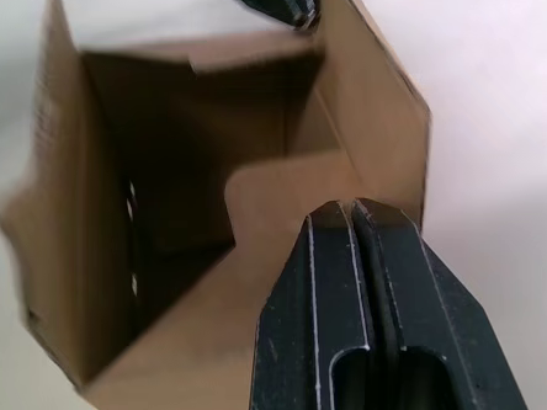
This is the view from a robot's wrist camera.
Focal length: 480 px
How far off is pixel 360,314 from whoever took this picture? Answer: 6 cm
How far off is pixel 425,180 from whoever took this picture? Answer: 9 cm
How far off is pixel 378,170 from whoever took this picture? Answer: 11 cm
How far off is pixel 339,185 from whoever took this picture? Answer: 11 cm
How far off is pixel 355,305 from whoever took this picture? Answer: 6 cm
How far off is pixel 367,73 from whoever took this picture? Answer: 11 cm
